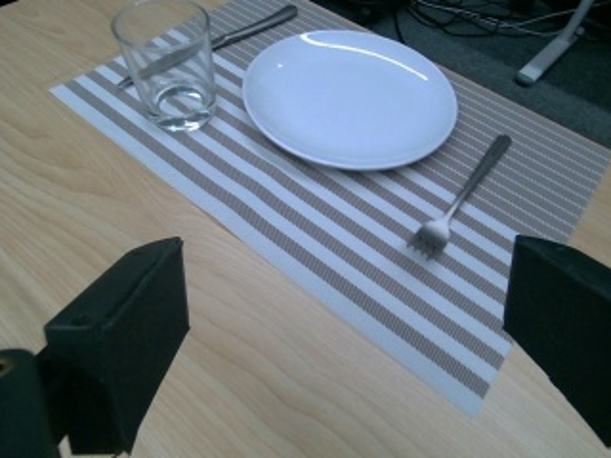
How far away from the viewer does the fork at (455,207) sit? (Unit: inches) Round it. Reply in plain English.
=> From the lens, the fork at (455,207) is about 13 in away.
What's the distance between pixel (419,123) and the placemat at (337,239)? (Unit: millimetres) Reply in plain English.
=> As the crow flies, pixel (419,123) to the placemat at (337,239) is 153 mm.
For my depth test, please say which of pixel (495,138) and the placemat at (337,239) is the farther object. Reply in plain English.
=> In this photo, of pixel (495,138) and the placemat at (337,239), the more distant one is pixel (495,138).
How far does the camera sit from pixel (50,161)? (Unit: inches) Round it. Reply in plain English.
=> The range from the camera to pixel (50,161) is 14 in.
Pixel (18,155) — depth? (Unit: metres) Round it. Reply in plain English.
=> The camera sees pixel (18,155) at a depth of 0.35 m.
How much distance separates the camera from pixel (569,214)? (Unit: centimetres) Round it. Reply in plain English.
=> The distance between the lens and pixel (569,214) is 35 cm.
